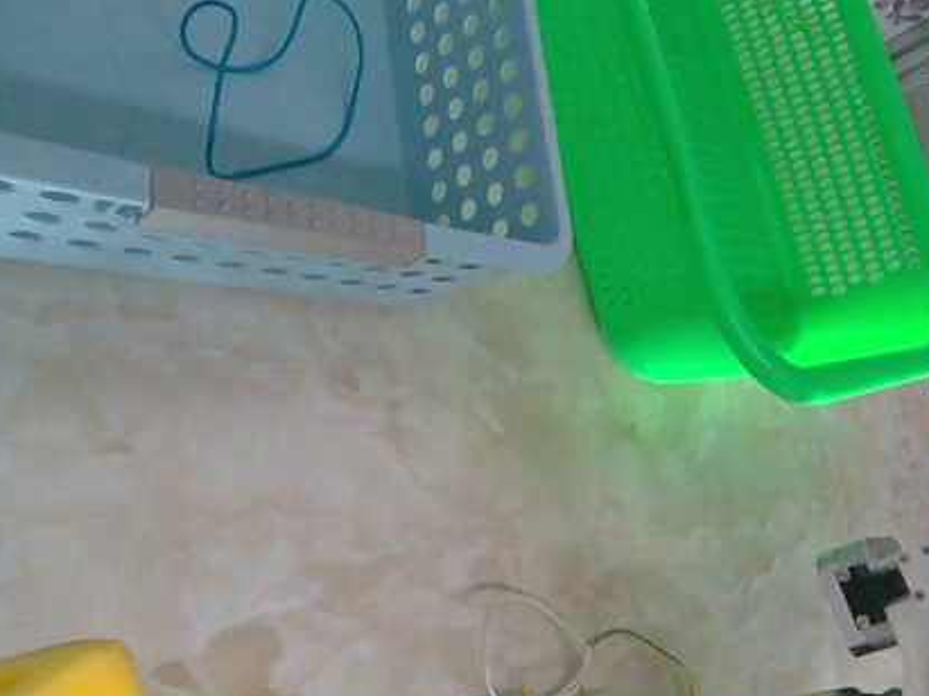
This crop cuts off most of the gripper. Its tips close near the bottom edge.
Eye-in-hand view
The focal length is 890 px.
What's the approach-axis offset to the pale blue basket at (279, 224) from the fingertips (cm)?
15.4 cm more.
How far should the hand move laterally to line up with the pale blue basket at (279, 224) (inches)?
Probably 3.2 in left.
